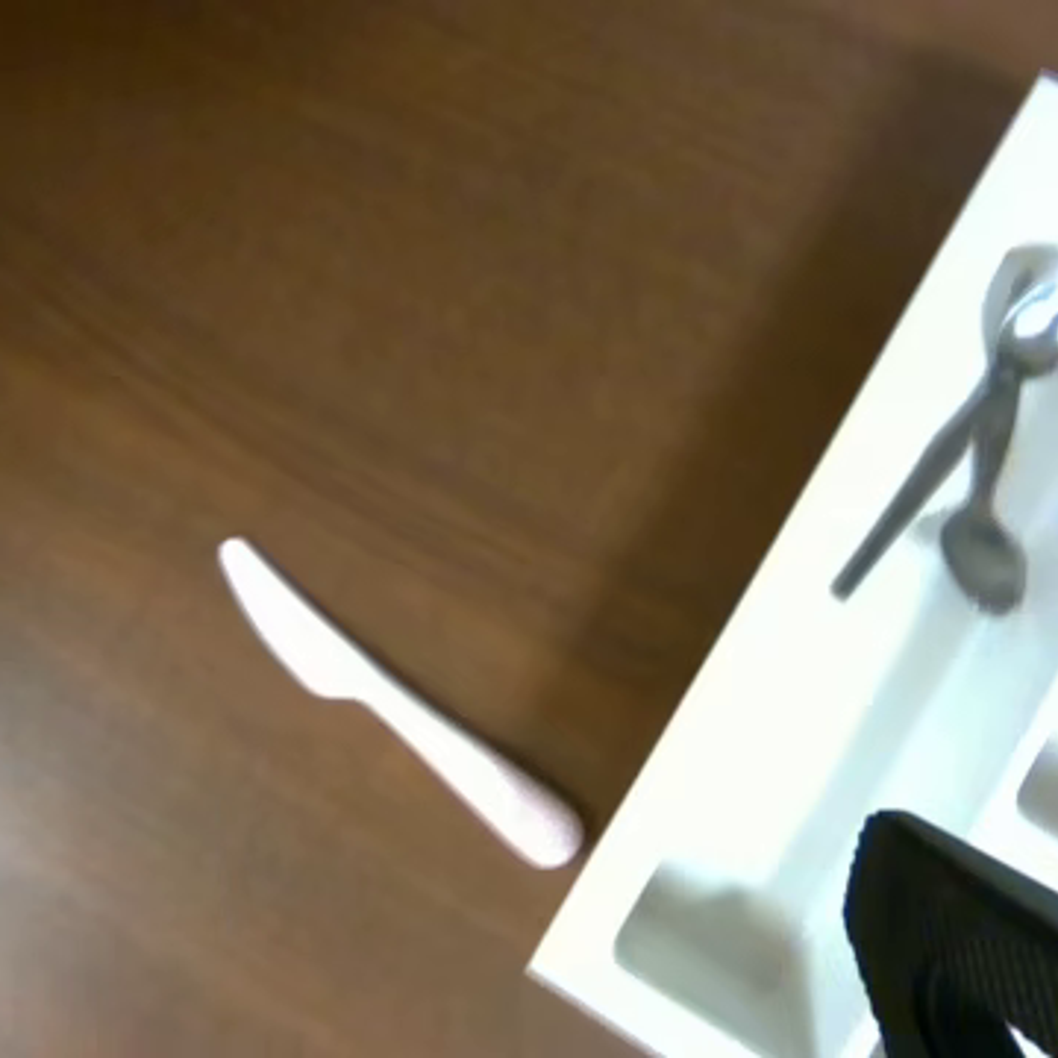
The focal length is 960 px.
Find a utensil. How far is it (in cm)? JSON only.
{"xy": [333, 671], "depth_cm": 36.9}
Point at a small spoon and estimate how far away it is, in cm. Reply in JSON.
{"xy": [1053, 327], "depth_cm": 34.4}
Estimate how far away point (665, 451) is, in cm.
36.6
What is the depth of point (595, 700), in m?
0.355
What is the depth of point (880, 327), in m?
0.361
